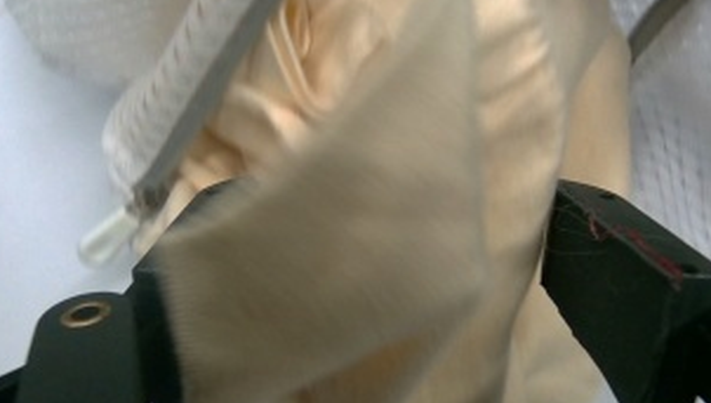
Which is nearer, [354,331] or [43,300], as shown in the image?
[354,331]

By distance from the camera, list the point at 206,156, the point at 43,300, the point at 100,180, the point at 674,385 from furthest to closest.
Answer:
the point at 100,180 > the point at 43,300 > the point at 206,156 > the point at 674,385

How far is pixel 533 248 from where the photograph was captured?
8.8 centimetres

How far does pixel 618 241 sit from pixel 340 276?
4.2 cm

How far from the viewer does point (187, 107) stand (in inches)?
4.30

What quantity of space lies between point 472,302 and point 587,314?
0.019 metres

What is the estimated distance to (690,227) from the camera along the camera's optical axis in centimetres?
18.2

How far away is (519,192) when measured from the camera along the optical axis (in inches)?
3.38

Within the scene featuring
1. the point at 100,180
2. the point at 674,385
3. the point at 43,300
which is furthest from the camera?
the point at 100,180

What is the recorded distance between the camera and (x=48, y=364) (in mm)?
58

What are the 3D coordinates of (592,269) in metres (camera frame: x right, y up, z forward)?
(0.038, -0.011, 0.082)

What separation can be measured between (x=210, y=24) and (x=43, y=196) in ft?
0.467

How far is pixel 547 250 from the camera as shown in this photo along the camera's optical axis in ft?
0.308

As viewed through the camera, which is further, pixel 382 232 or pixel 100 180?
pixel 100 180

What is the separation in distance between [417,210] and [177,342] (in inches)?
1.53

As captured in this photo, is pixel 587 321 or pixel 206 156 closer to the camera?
pixel 587 321

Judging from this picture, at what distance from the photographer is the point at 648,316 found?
70 millimetres

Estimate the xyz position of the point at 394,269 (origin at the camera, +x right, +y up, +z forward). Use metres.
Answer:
(0.006, -0.010, 0.074)

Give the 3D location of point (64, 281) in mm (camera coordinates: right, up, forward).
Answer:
(-103, -28, 180)

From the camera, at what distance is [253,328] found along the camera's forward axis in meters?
0.074

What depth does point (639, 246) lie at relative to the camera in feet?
0.246

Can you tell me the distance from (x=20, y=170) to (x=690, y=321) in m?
0.229

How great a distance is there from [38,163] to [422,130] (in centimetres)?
19.3
